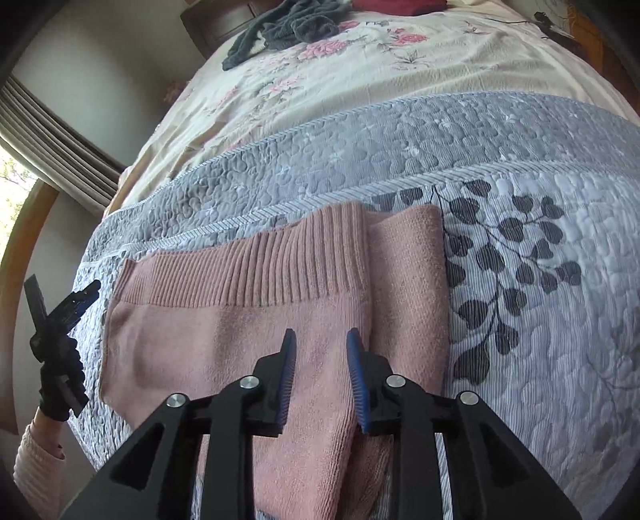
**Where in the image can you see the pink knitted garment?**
column 248, row 320

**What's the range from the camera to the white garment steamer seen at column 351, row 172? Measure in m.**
The camera can't see the white garment steamer from here.

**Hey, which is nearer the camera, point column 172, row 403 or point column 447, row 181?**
Point column 172, row 403.

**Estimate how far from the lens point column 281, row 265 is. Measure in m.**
Approximately 0.219m.

